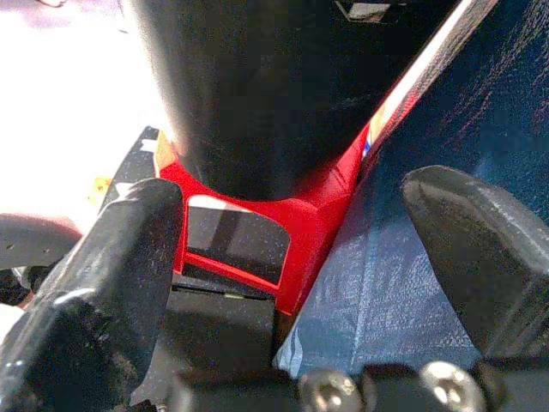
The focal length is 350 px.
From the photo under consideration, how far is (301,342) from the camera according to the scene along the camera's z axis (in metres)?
0.39

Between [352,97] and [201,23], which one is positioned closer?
[201,23]

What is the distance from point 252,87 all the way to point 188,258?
0.56 meters

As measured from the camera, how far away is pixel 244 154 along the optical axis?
1.006ft

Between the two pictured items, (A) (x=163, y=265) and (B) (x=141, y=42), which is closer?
(A) (x=163, y=265)

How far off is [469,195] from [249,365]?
2.416 ft

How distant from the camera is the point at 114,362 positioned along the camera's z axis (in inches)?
2.46

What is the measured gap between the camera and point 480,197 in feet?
0.23

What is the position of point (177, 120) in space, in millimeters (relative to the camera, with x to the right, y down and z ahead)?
(-83, -72, 307)

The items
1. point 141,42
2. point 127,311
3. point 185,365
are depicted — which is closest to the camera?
point 127,311

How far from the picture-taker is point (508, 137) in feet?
0.52

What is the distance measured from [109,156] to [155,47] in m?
0.92

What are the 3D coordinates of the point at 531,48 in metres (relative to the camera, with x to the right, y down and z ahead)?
(0.119, -0.071, 0.160)

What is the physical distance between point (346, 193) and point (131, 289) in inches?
15.03

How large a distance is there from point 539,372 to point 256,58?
0.19 m

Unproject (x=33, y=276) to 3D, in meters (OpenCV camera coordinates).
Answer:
(-0.257, 0.081, 0.375)

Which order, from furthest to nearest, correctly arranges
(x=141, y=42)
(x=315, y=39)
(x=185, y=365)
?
(x=185, y=365)
(x=141, y=42)
(x=315, y=39)

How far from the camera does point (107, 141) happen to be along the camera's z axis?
1.08 m

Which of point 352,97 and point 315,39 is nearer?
point 315,39

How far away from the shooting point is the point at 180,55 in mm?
221

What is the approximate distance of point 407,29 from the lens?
193mm

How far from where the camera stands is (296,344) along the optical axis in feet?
1.33

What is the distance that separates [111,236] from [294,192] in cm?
32.6
